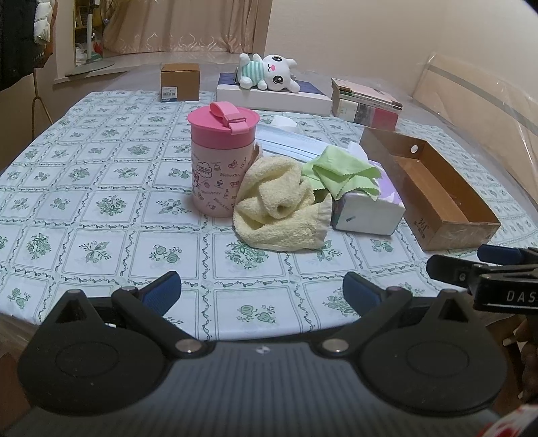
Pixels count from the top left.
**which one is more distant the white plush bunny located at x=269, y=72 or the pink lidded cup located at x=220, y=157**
the white plush bunny

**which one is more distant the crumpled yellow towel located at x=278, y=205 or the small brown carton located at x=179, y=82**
the small brown carton

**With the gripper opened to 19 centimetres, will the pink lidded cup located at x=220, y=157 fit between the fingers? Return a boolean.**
true

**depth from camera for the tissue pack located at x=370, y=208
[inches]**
13 inches

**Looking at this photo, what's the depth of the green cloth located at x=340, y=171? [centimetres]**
34 centimetres

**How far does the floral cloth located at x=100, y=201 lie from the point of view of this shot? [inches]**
13 inches

